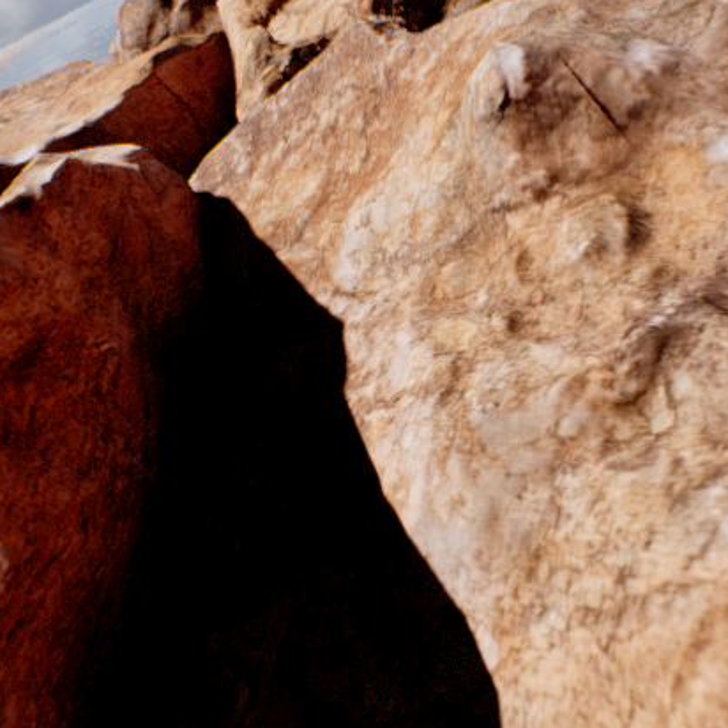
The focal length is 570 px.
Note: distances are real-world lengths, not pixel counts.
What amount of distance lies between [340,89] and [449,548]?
52.7 ft

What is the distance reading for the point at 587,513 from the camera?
857cm

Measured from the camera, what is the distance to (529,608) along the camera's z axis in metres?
8.56

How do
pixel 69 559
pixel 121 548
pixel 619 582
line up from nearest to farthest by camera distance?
pixel 619 582
pixel 69 559
pixel 121 548

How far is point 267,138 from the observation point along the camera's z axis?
21.3 meters

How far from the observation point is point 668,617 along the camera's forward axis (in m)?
6.80

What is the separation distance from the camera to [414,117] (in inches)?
675

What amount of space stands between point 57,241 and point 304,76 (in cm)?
1179

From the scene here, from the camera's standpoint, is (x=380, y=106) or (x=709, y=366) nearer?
(x=709, y=366)

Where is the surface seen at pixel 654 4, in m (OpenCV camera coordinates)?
(7.39, -9.08, 13.73)

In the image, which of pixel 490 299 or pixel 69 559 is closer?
pixel 69 559

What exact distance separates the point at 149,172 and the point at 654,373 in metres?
17.6

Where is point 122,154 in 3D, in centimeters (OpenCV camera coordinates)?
(-809, -712, 1989)

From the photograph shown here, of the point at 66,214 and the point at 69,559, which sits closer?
the point at 69,559

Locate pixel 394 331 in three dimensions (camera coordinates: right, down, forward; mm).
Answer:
(832, -811, 14014)

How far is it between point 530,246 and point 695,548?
7446 millimetres

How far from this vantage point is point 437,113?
53.7ft

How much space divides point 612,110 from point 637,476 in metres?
8.24

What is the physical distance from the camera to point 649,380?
9264 mm

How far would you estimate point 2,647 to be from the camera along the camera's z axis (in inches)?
359

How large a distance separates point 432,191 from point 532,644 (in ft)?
36.4

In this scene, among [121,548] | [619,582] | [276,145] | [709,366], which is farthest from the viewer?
[276,145]

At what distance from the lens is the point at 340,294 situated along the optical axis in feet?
53.6
